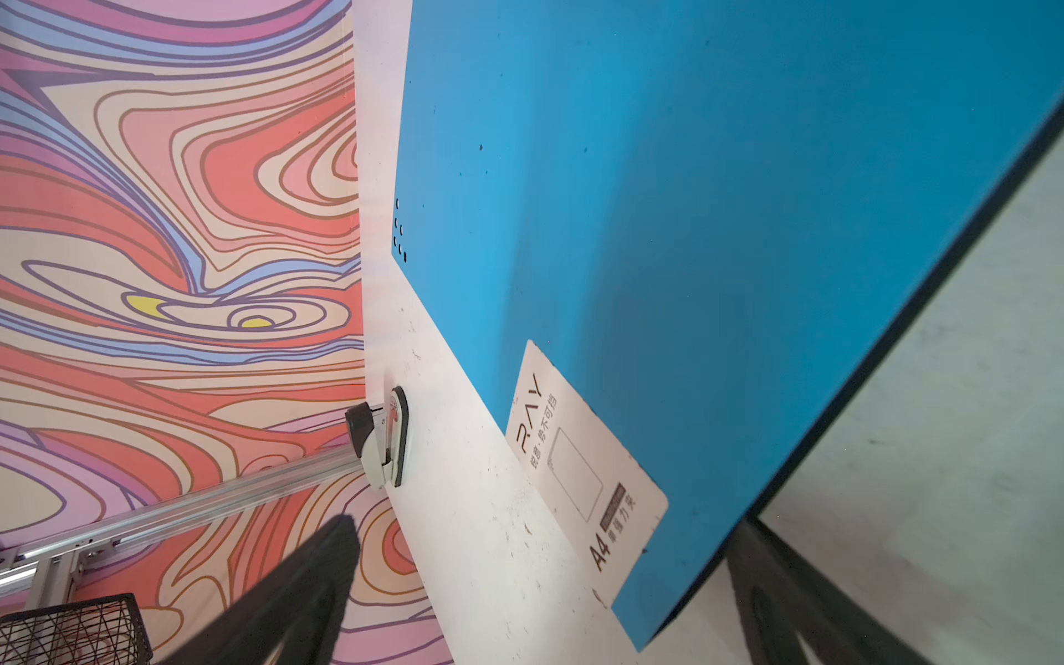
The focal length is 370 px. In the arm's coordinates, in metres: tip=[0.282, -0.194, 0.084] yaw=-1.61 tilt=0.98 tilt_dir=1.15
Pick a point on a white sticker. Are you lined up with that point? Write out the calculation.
White sticker: pixel (607, 504)
Going straight down, the gripper lands at: (632, 487)
Offset right in the image ≈ -0.011 m
Offset up in the image ≈ -0.011 m
Image right, in the arm's axes = (cos(yaw), sin(yaw)) = (cos(-1.61), sin(-1.61)) = (-0.039, -0.999)
Image up, in the arm's axes = (-sin(yaw), cos(yaw)) = (0.999, -0.039)
Move = offset right × image right + offset up × image up = -0.011 × (-0.039, -0.999) + (-0.011) × (0.999, -0.039) = (-0.011, 0.011) m
Goal = tip + move = (0.282, -0.194) + (-0.011, 0.011) = (0.271, -0.183) m
Distance to move = √((-0.011)² + 0.011²) = 0.016 m
Lined up (within 0.02 m)? 0.016 < 0.02, so yes
